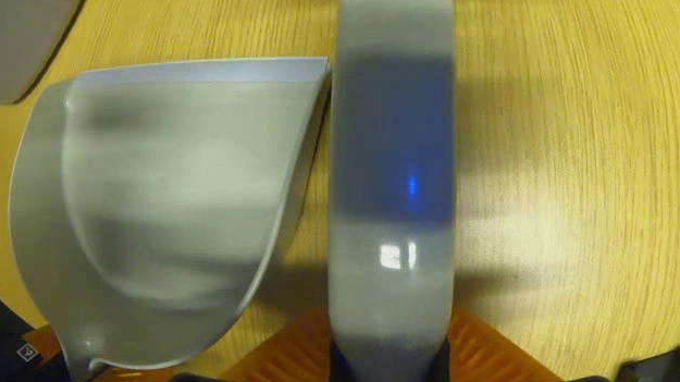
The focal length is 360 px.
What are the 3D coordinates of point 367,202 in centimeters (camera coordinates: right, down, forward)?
(0.7, 0.4, 9.3)

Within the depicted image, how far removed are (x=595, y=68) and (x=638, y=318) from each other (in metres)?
0.15

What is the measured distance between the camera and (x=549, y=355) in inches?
5.44

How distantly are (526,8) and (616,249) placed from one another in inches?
5.72

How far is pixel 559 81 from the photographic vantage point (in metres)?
0.13

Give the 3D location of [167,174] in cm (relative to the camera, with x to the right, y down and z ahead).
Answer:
(-9.5, -0.8, 17.6)

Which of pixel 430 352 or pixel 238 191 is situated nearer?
pixel 430 352

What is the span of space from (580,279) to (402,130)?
0.415 feet

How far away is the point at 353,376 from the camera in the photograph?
3.96 inches

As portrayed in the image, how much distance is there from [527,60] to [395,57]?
89 mm

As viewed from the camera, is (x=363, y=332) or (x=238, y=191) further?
(x=238, y=191)

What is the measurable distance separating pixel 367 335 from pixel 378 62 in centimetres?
8.9

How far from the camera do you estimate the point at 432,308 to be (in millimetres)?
94

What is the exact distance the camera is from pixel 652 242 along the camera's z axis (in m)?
0.12

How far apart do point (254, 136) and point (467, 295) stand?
133 millimetres

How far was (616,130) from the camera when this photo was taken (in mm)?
127

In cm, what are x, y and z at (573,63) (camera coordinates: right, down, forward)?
(11.1, -6.9, 13.0)

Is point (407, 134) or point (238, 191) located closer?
point (407, 134)

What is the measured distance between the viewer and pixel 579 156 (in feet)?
0.43

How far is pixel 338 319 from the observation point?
0.10 m

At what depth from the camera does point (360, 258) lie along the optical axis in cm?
9.4
